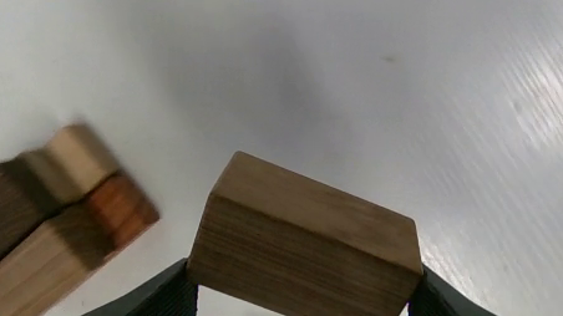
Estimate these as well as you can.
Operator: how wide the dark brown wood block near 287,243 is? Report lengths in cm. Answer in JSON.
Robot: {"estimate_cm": 3.8}
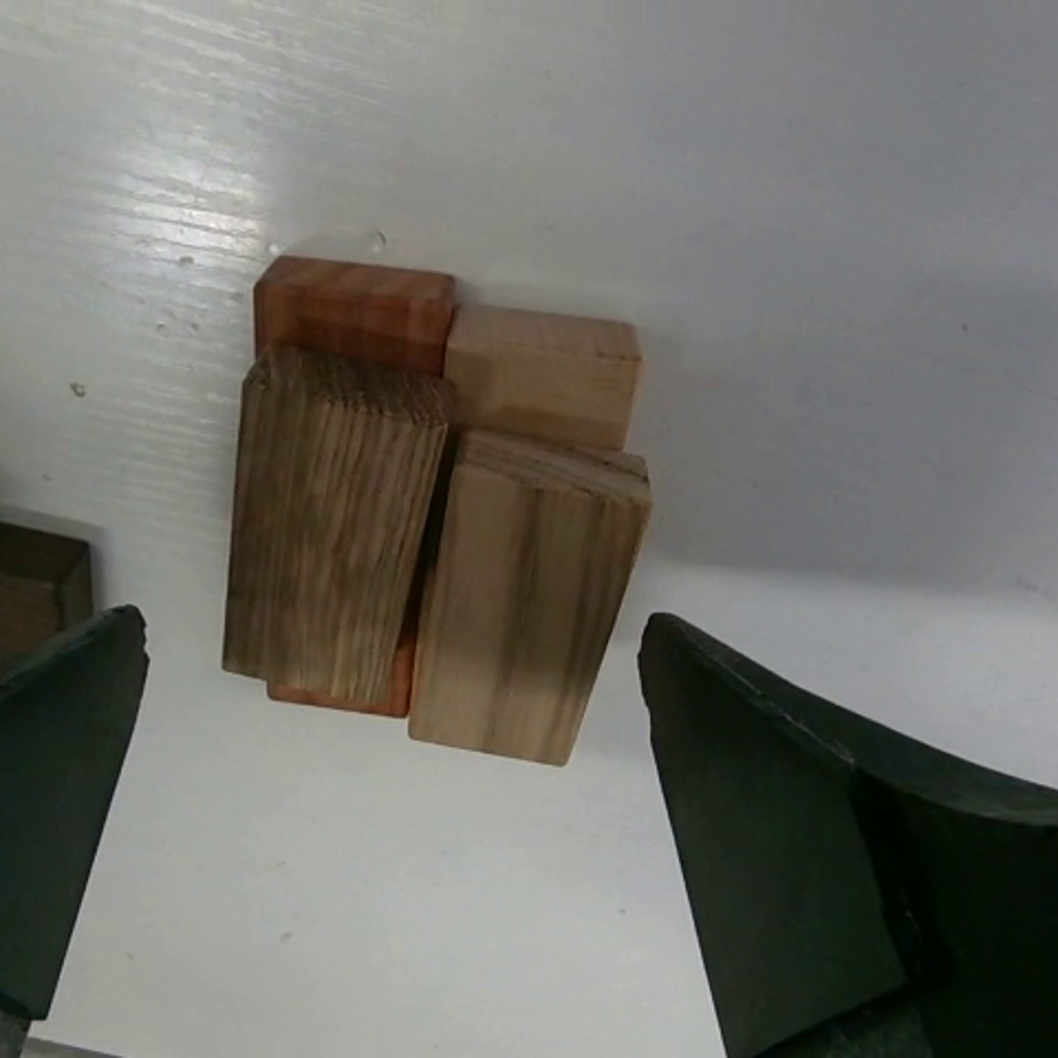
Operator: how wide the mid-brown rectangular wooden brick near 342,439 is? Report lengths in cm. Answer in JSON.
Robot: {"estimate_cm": 3.0}
